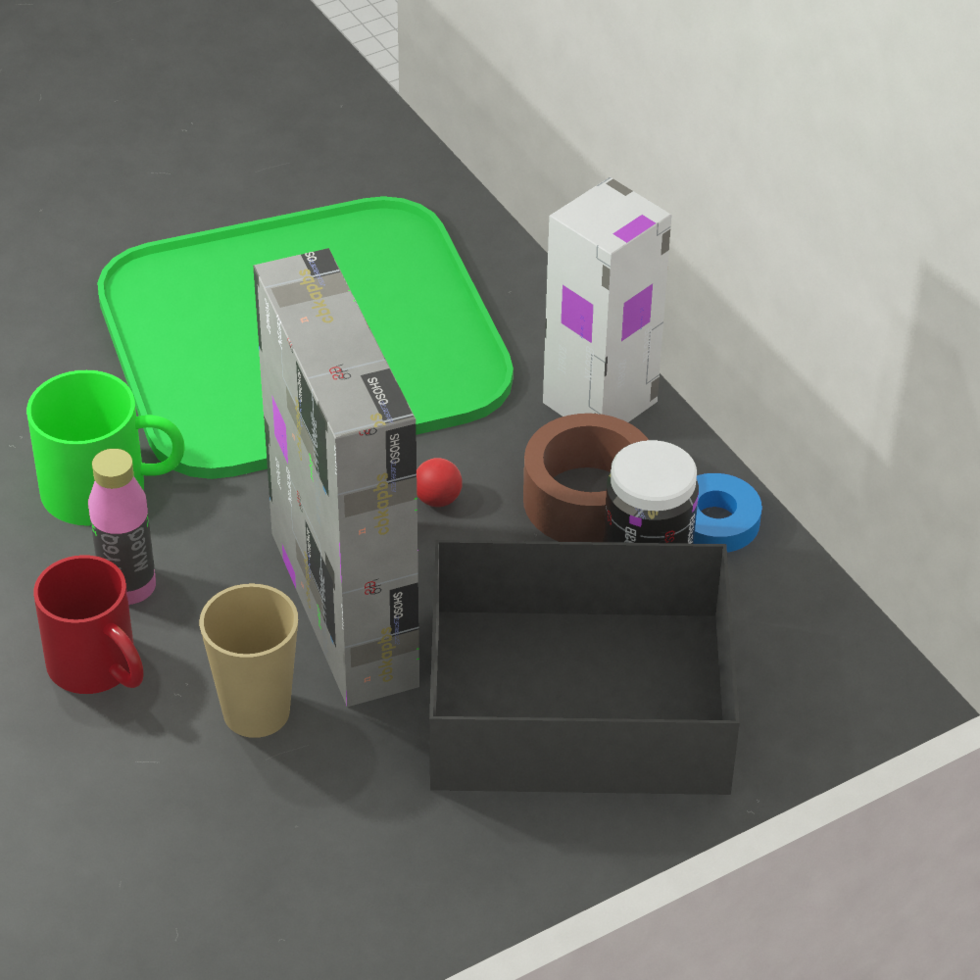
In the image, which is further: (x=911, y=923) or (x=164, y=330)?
(x=164, y=330)

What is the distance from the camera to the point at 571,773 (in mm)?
1911

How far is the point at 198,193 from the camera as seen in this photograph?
7.913 ft

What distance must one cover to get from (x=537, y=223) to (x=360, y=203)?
539mm

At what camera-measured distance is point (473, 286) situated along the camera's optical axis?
2.305 m

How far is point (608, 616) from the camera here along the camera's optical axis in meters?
2.045

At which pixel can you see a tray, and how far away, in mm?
(211,327), 2278 mm

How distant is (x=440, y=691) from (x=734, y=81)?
72.6cm

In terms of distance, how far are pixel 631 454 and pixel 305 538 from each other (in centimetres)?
26.0

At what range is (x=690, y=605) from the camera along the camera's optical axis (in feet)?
6.687

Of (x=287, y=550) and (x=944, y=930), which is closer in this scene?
(x=944, y=930)

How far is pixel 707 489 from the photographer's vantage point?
2122 millimetres

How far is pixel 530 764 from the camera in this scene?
6.248ft

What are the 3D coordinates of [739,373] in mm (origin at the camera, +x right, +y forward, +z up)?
(249, 2610, 116)

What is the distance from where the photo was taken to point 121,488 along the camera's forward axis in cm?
197.5

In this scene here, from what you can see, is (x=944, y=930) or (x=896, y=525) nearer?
(x=944, y=930)

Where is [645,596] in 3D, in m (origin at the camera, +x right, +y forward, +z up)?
(0.121, 2.032, -0.083)

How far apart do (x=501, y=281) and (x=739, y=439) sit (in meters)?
0.434
